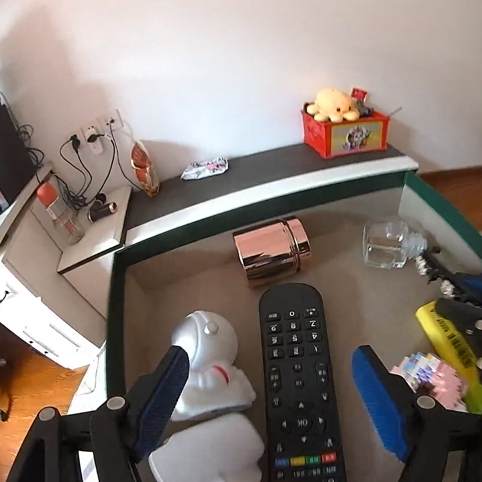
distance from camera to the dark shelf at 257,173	36 inches
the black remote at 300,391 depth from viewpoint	6 inches
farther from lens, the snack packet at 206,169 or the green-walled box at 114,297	the snack packet
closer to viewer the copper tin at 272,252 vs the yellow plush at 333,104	the copper tin
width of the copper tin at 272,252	2 inches
